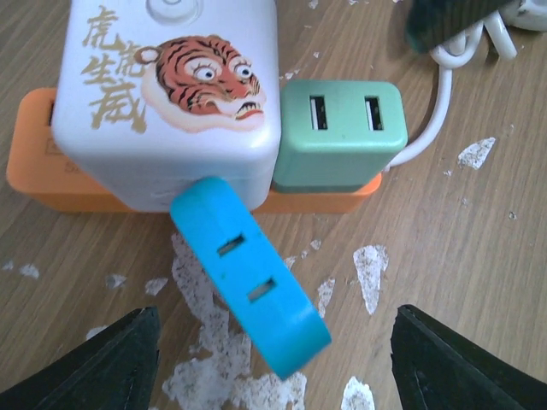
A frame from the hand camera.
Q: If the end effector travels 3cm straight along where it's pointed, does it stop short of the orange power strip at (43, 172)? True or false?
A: True
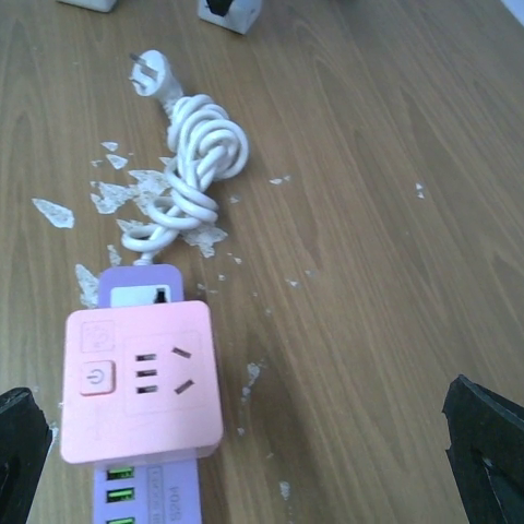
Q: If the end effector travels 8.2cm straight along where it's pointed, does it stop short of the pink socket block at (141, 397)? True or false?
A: False
